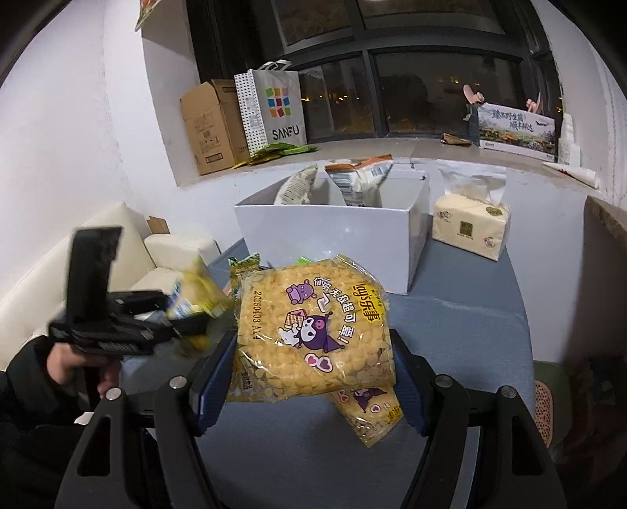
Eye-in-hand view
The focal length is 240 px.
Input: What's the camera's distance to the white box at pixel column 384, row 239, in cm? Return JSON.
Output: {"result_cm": 26.4}
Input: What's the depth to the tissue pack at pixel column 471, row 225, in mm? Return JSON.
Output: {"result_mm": 311}
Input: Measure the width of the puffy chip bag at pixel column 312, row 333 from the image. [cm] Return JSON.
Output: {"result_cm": 6.5}
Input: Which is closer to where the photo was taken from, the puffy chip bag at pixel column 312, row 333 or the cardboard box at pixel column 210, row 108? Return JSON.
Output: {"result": "puffy chip bag"}
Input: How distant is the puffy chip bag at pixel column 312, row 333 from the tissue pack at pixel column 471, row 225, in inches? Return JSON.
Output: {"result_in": 13.6}
